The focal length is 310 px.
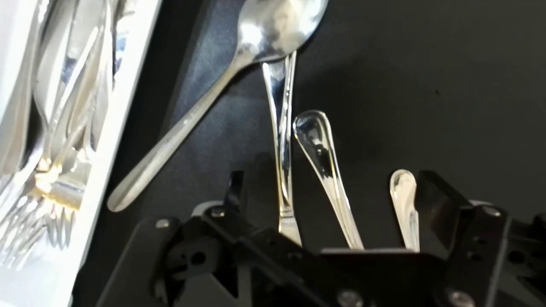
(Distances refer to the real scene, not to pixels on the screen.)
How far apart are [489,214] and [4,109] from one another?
0.853ft

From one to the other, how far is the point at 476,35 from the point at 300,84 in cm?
11.1

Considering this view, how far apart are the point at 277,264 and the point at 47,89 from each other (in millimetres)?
193

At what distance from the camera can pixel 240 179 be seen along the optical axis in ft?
0.483

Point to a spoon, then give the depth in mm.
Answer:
(280, 25), 192 mm

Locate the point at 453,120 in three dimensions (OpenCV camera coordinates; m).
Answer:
(0.115, -0.022, 0.202)

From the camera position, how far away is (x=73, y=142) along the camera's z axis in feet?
0.647

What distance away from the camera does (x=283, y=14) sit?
0.191 meters

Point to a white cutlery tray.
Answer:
[110, 140]

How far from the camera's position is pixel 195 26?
193 millimetres

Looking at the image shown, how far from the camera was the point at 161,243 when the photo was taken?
0.322 ft

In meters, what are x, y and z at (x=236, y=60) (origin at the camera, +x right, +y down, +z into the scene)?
(-0.024, -0.059, 0.195)

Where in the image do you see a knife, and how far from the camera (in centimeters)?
[285,170], 20.8 centimeters

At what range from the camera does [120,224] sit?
216mm

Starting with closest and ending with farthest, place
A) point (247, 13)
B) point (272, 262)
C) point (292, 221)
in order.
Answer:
point (272, 262) < point (247, 13) < point (292, 221)

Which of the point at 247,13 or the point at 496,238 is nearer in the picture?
the point at 496,238

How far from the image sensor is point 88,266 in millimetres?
222

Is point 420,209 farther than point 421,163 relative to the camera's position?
No

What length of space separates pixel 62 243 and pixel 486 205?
0.241m

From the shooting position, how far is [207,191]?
0.212m
